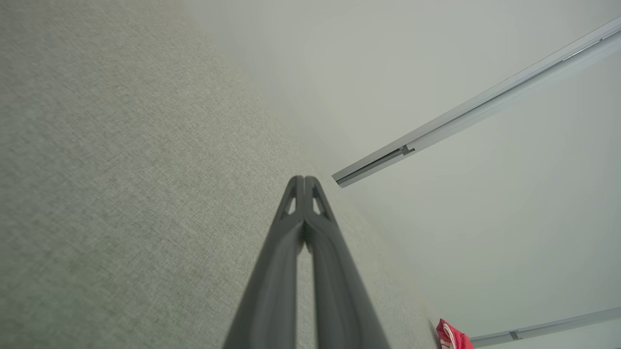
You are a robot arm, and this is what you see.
From where this photo was taken, how far away is pixel (383, 192)? Reply in plain English. -> The depth is 0.795 m.
Along the viewing direction, how far away is pixel (405, 179)? Reply in plain English. -> Somewhere near 0.758 m.
At what distance from the camera does pixel (509, 13) appear? Reply in plain English. -> 0.516 m or so.
So which is further, pixel (488, 203) or pixel (171, 72)? Reply in plain English. -> Pixel (488, 203) is farther.
So how far away from us is pixel (167, 249) in this picture? Reply in plain English. -> Roughly 0.152 m.
